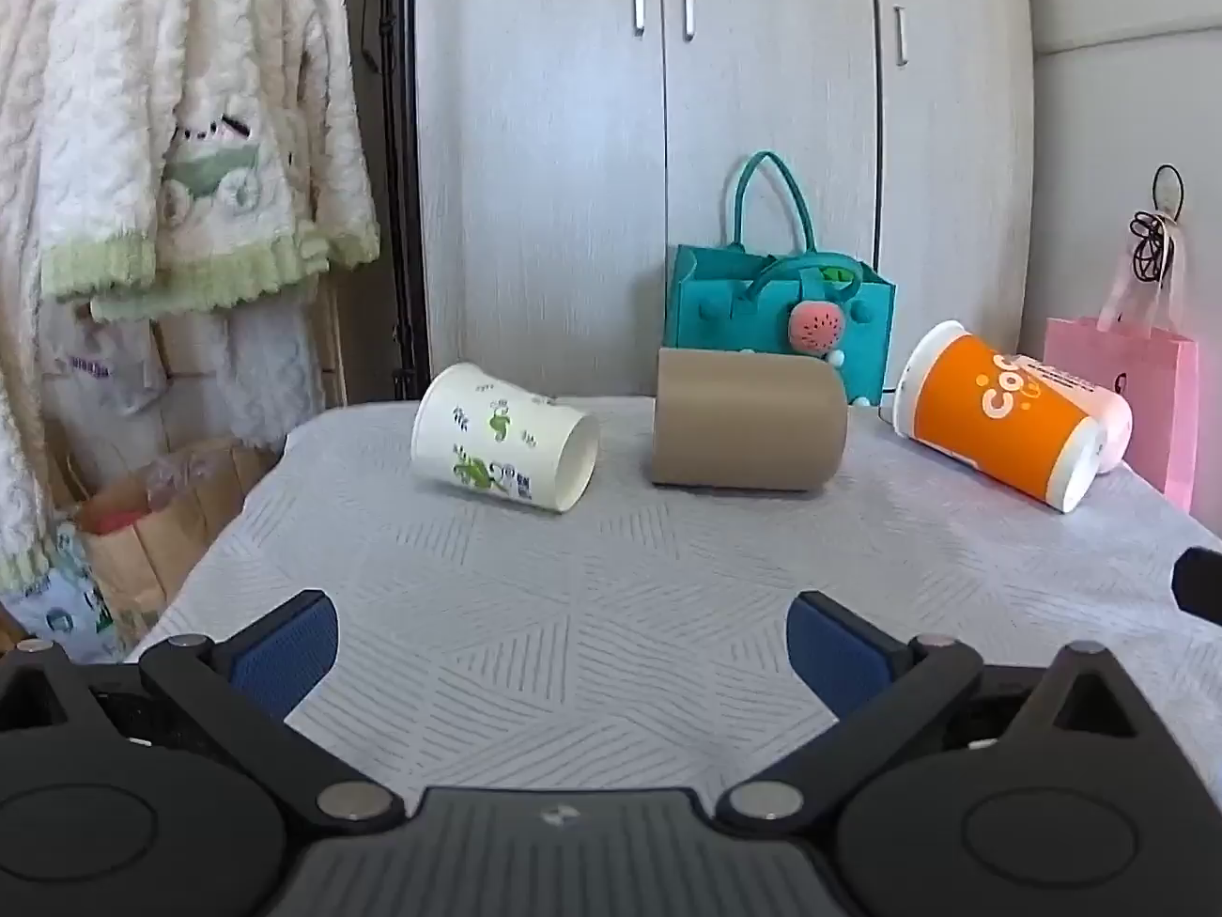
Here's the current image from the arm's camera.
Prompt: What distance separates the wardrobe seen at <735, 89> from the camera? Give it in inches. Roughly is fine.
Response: 35 in.

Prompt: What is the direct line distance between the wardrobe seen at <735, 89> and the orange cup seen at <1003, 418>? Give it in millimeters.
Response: 725 mm.

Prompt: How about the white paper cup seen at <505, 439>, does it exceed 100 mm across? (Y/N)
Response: N.

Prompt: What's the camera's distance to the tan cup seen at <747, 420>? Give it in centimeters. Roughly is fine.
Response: 35 cm.

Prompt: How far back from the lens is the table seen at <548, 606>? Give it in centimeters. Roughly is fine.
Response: 28 cm.

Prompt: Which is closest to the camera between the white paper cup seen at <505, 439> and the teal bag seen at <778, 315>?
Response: The white paper cup.

